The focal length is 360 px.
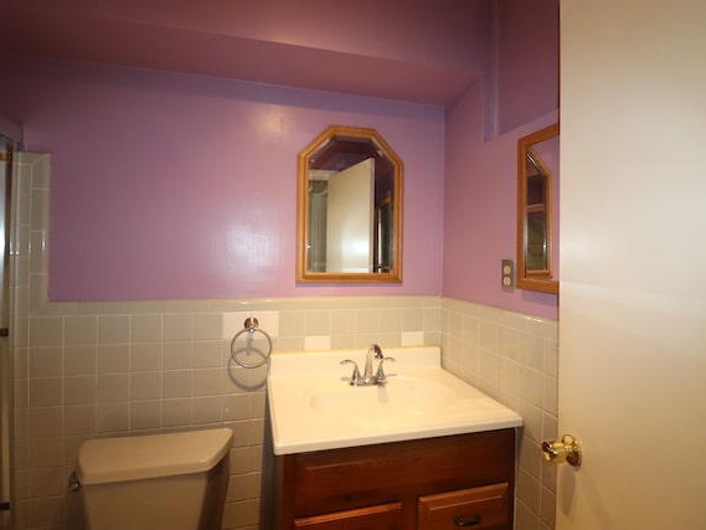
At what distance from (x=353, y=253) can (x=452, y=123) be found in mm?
756

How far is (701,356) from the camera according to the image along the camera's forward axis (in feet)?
1.72

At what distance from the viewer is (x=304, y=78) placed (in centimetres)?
148

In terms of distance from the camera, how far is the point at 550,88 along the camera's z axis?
1.16 meters

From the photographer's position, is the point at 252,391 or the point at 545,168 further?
the point at 252,391

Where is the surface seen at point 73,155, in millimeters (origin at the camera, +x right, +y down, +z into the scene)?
(-1076, -421, 1367)

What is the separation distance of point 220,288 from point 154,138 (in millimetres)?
657

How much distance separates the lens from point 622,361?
0.64 m

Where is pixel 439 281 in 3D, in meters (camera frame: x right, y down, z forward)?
(0.41, 0.08, 1.74)

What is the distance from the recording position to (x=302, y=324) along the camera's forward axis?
157 cm

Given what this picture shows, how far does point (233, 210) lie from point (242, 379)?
0.71 meters

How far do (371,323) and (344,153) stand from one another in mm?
773

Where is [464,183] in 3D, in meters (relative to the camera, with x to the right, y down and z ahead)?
(0.48, -0.35, 1.57)

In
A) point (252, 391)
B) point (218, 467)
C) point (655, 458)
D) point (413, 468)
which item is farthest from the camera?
point (252, 391)

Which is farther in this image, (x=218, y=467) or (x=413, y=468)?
(x=218, y=467)

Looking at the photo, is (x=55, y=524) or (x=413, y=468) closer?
(x=413, y=468)

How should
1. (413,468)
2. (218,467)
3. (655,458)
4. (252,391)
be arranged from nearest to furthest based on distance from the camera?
(655,458) < (413,468) < (218,467) < (252,391)

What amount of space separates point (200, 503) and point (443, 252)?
4.53 feet

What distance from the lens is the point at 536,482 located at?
3.70 ft

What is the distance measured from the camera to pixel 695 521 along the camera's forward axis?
0.54m

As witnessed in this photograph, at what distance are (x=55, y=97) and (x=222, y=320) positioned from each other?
106cm

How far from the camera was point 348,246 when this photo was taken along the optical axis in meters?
1.61

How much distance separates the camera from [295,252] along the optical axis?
156 centimetres
